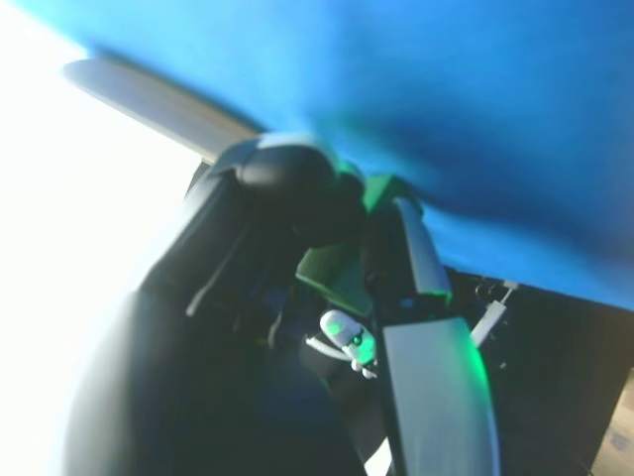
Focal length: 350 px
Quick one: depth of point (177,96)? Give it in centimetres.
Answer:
19.3 cm.
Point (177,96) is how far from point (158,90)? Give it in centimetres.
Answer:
1.1 cm.
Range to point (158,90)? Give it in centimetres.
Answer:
19.0 cm.
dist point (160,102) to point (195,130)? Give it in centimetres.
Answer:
2.5 cm.
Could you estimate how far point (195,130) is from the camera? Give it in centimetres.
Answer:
19.1 cm.
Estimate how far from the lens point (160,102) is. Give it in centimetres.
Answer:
18.8 cm.
